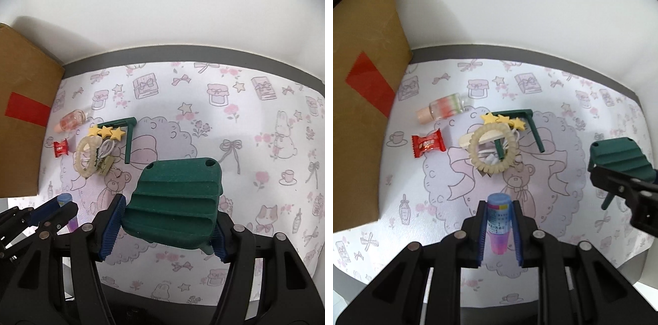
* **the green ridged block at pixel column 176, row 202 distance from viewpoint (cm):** 10.0
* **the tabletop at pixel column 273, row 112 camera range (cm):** 17.3
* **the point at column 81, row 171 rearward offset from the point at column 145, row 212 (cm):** 8.8
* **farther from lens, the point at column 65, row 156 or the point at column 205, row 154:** point at column 65, row 156
